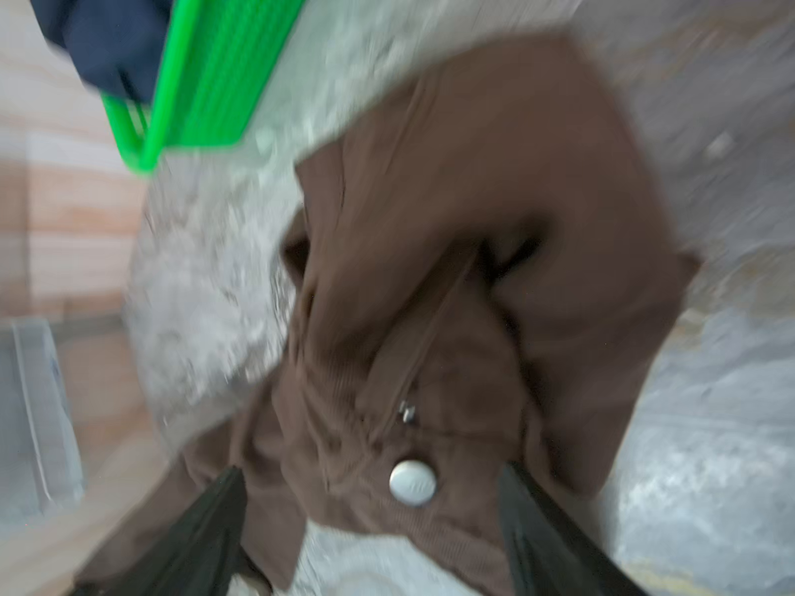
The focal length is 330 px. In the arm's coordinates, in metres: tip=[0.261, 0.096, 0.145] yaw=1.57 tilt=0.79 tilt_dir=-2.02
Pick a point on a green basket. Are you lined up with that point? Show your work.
Green basket: at (227, 38)
Going straight down, the gripper lands at: (444, 419)
Offset right in the picture ~ -0.201 m
Offset up in the picture ~ 0.201 m
Picture right, in the arm's axes = (cos(yaw), sin(yaw)) = (cos(1.57), sin(1.57)) = (0.001, 1.000)
Picture up, in the arm's axes = (-sin(yaw), cos(yaw)) = (-1.000, 0.001)
Move = offset right * picture right + offset up * picture up = -0.201 * (0.001, 1.000) + 0.201 * (-1.000, 0.001) = (-0.201, -0.201) m
New position = tip + move = (0.261, 0.096) + (-0.201, -0.201) = (0.060, -0.105) m
Distance to move = sqrt((-0.201)**2 + (-0.201)**2) = 0.284 m
Lined up (within 0.02 m)? 0.284 >= 0.02, so no
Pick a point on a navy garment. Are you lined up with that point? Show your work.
Navy garment: at (111, 34)
Going straight down, the gripper lands at: (444, 419)
Offset right in the picture ~ -0.308 m
Offset up in the picture ~ 0.222 m
Picture right, in the arm's axes = (cos(yaw), sin(yaw)) = (cos(1.57), sin(1.57)) = (0.001, 1.000)
Picture up, in the arm's axes = (-sin(yaw), cos(yaw)) = (-1.000, 0.001)
Move = offset right * picture right + offset up * picture up = -0.308 * (0.001, 1.000) + 0.222 * (-1.000, 0.001) = (-0.222, -0.308) m
New position = tip + move = (0.261, 0.096) + (-0.222, -0.308) = (0.039, -0.212) m
Distance to move = sqrt((-0.222)**2 + (-0.308)**2) = 0.380 m
Lined up (within 0.02 m)? 0.380 >= 0.02, so no
